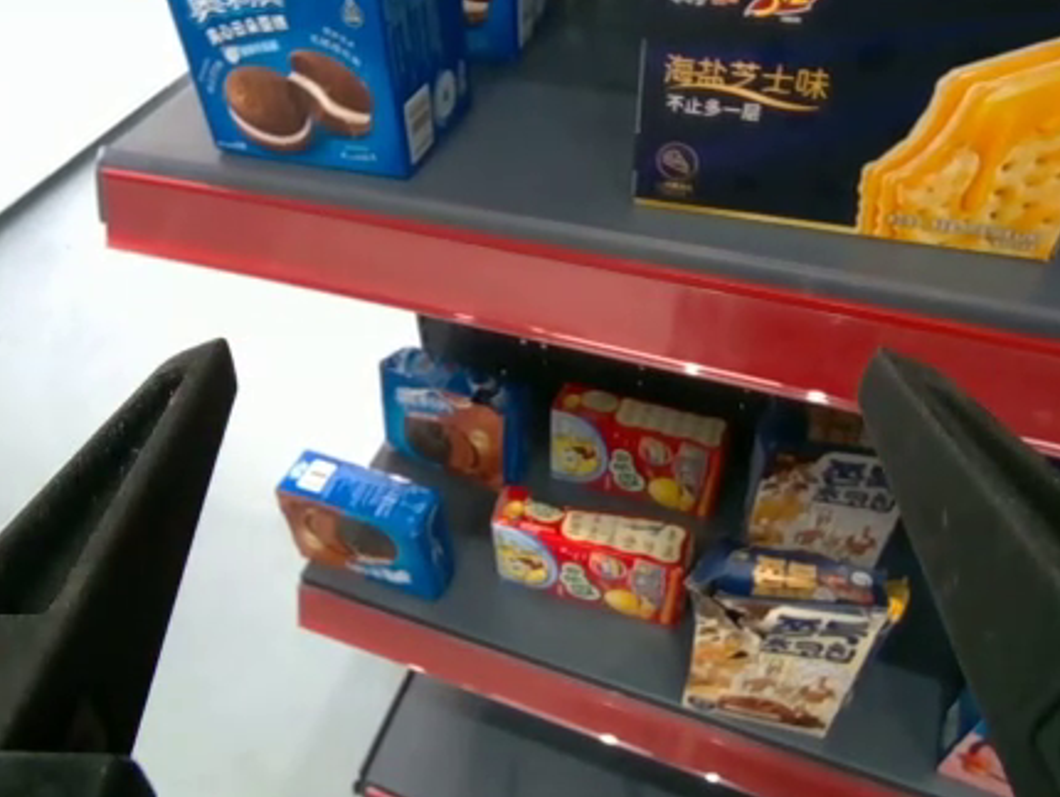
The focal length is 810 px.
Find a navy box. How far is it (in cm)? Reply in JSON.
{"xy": [321, 40], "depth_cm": 32.6}
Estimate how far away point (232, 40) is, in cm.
34.2
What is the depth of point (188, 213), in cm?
37.4
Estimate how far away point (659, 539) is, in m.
0.584
